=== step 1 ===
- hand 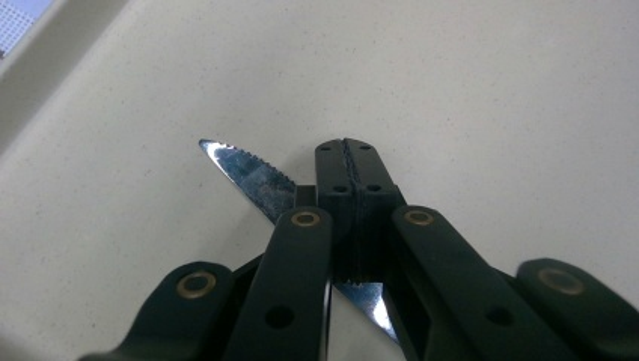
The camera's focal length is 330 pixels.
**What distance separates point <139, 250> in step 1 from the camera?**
0.104 meters

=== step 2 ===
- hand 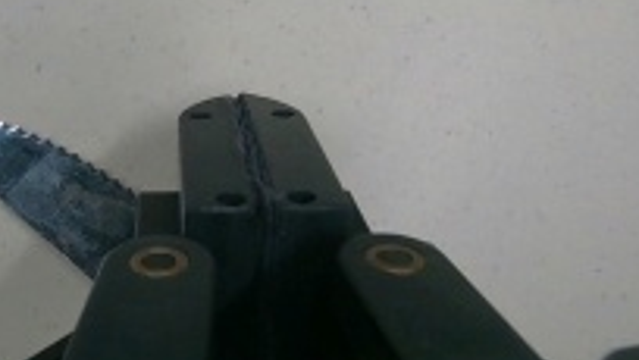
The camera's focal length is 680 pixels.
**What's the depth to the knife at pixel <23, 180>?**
0.102 meters

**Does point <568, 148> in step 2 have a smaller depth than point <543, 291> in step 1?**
nope

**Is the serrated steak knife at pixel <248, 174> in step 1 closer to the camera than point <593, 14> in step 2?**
yep

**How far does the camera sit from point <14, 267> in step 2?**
0.100 meters

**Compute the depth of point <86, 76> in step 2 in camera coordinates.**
0.106 meters

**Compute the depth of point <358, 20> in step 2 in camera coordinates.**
0.120 meters

